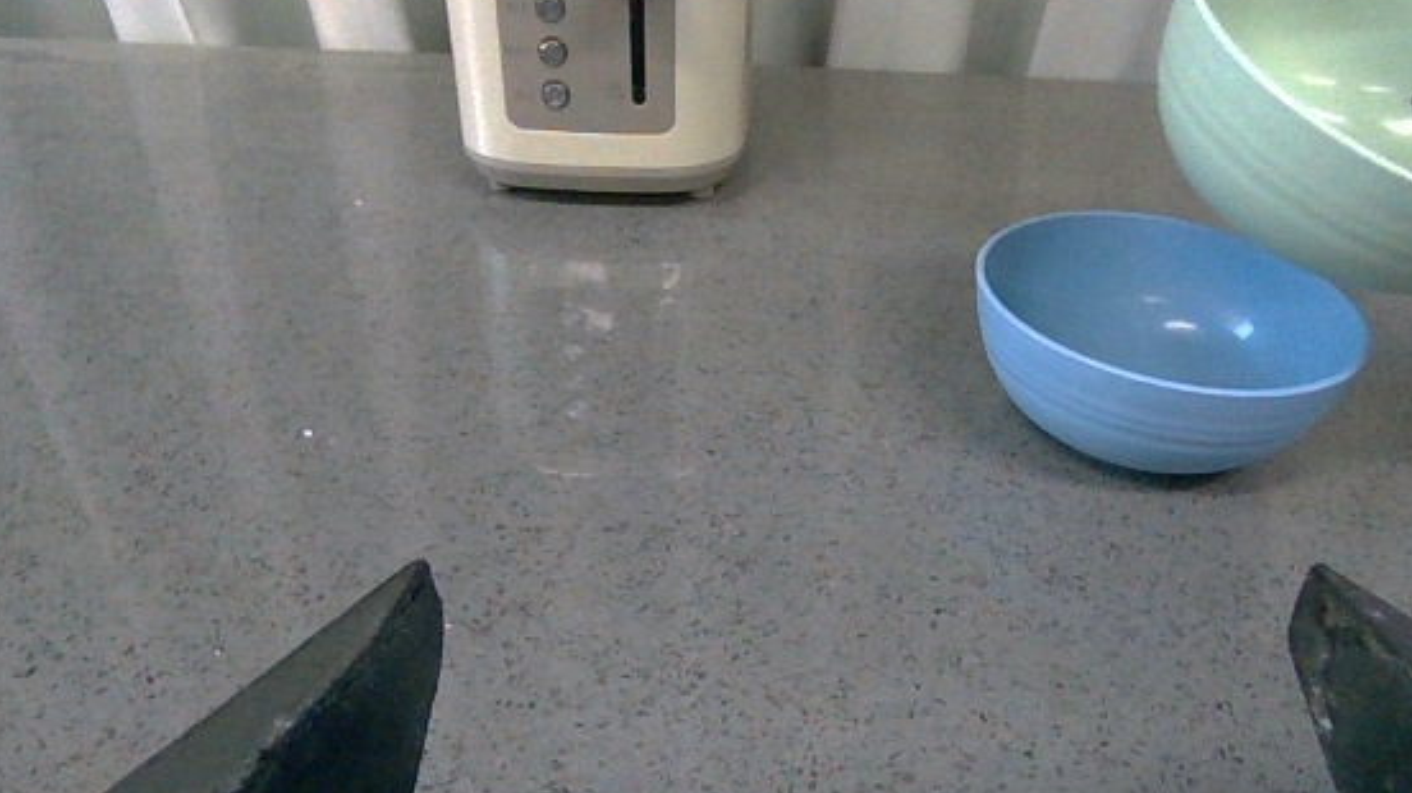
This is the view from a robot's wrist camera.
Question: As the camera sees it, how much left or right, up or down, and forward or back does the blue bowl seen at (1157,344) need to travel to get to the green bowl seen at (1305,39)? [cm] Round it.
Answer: right 3 cm, then up 11 cm, then back 5 cm

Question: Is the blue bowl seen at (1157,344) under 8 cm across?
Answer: no

